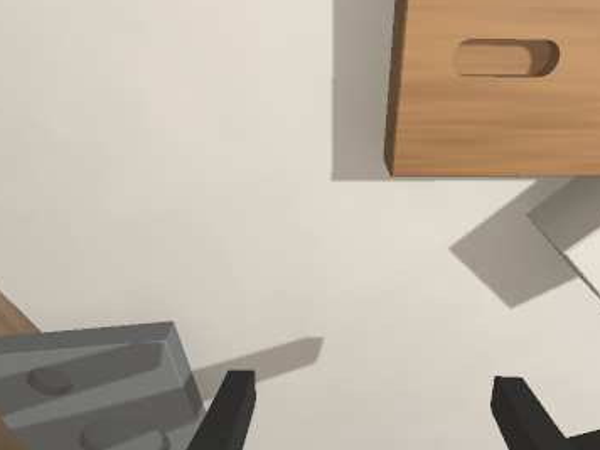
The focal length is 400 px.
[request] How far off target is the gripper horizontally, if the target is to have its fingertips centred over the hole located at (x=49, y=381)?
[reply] 124 millimeters
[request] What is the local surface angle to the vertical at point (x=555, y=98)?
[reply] 90 degrees
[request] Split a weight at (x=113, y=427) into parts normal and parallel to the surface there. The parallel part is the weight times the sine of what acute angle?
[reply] 0 degrees
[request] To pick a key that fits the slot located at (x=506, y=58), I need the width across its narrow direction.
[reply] 9 millimeters
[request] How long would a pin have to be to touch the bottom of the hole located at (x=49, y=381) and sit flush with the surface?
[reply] 4 millimeters
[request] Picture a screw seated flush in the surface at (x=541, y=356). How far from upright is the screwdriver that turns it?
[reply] 0 degrees
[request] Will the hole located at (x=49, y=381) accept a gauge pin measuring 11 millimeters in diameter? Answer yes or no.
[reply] Yes
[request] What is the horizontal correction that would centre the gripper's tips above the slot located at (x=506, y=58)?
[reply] 91 millimeters
